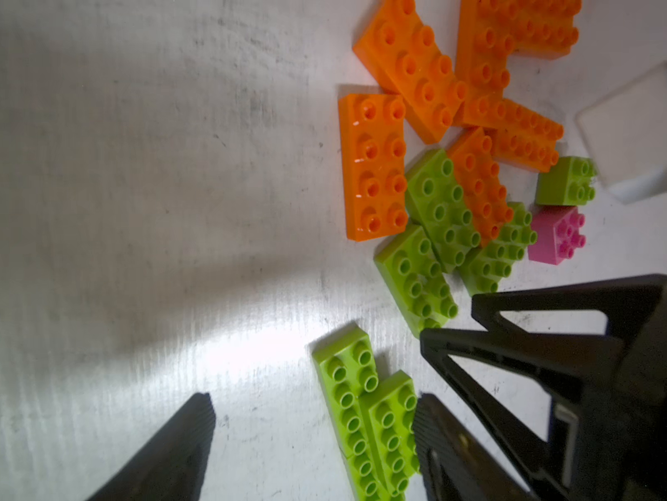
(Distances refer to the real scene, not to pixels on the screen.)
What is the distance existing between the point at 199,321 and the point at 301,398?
0.069 m

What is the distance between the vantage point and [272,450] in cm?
14.6

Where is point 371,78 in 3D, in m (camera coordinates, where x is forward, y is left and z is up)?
(0.139, -0.018, 0.079)

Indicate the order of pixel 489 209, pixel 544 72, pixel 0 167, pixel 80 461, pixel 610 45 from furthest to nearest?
1. pixel 610 45
2. pixel 544 72
3. pixel 489 209
4. pixel 80 461
5. pixel 0 167

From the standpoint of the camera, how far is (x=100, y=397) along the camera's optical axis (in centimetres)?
10.3

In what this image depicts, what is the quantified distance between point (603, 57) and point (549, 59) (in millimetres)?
76

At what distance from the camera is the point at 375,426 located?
15.4 cm

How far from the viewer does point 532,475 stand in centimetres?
11.4

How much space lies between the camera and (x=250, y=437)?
138 mm

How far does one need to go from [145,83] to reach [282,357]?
123mm

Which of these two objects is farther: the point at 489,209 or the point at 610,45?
the point at 610,45

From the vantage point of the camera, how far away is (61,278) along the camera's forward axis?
0.301 ft

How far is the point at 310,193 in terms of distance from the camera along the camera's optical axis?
13.3cm

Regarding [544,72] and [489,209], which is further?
[544,72]

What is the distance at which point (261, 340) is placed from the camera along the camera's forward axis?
5.22 inches

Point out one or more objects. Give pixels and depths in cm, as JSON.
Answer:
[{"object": "lime strip", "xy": [371, 416], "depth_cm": 15.1}, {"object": "small pink brick", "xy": [556, 234], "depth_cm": 21.0}, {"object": "small green square brick", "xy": [566, 182], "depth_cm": 20.7}]

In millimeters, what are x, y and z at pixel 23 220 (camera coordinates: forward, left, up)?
(84, 102, 9)
